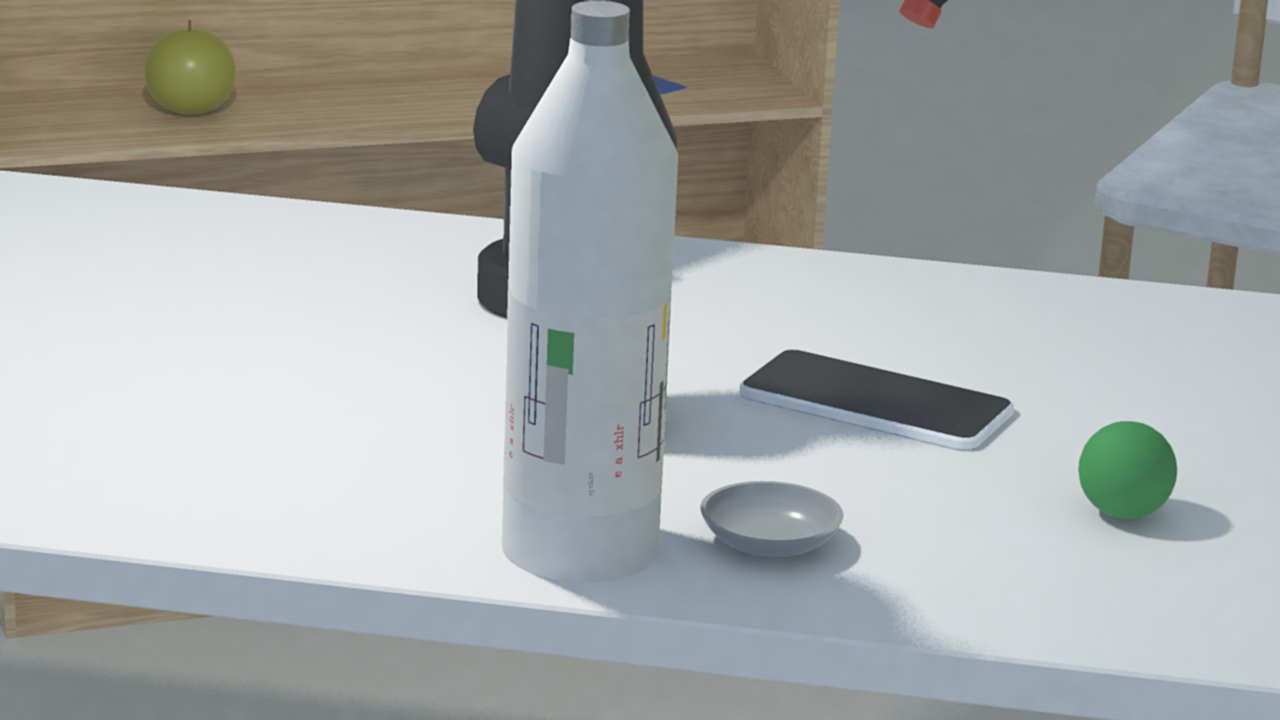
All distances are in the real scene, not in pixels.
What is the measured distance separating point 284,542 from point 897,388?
42.9 cm

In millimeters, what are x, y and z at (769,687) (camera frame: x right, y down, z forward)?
(120, 304, 2877)

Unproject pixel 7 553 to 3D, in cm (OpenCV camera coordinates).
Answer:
(-34.8, 10.6, 170.8)

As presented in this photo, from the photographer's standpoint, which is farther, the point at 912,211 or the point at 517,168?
the point at 912,211

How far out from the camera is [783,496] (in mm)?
1774

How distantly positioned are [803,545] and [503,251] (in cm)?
43.0

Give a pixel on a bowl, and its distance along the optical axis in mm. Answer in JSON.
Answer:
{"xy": [771, 517], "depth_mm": 1769}

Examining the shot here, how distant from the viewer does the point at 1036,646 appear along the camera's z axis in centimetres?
164.6

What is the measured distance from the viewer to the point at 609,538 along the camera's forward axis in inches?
66.39

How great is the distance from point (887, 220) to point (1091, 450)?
7.585ft

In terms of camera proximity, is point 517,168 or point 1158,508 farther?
point 1158,508

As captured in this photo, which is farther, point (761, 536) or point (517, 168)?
point (761, 536)

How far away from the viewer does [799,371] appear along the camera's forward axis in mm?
1962

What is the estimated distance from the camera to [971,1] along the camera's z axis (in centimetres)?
508.0

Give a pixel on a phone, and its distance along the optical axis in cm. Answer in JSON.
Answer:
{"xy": [877, 399], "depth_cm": 192.6}

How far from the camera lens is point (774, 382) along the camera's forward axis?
194.4 centimetres

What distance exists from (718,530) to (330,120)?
123.1cm

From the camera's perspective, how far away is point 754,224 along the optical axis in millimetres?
3169

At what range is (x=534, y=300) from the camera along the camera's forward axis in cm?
164.2
